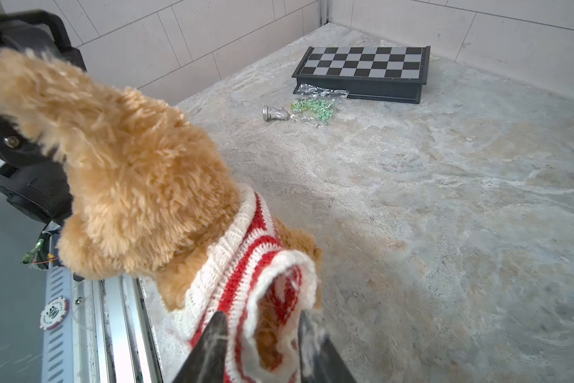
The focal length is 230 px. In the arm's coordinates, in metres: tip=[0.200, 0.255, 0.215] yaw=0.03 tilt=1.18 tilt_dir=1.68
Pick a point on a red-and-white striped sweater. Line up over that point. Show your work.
Red-and-white striped sweater: at (250, 266)
Spot straight below the gripper: (258, 328)
Error right in the image ≈ -0.002 m
Error up in the image ≈ 0.024 m
Image right, in the arm's axes = (cos(yaw), sin(yaw)) = (cos(0.03), sin(0.03)) = (1.000, 0.030)
Image up, in the arm's axes = (-sin(yaw), cos(yaw)) = (-0.030, 1.000)
Move = error right × image right + error up × image up = -0.002 × (1.000, 0.030) + 0.024 × (-0.030, 1.000) = (-0.003, 0.024) m
Goal = tip + move = (0.200, 0.255) + (-0.003, 0.024) = (0.197, 0.279) m
Length of the move = √((-0.003)² + 0.024²) = 0.024 m
Lined up to begin with (within 0.02 m)? 0.024 ≥ 0.02, so no
